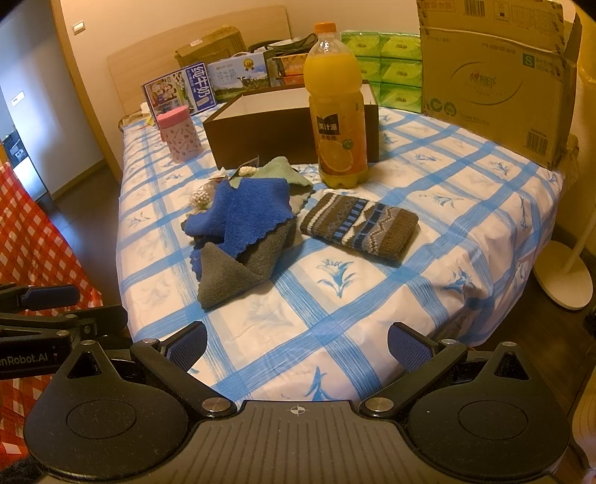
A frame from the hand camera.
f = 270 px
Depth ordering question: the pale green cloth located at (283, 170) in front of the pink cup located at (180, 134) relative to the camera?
yes
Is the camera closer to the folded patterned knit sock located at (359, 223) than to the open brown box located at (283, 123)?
yes
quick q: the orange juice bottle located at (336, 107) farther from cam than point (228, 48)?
no
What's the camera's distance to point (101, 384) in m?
0.05
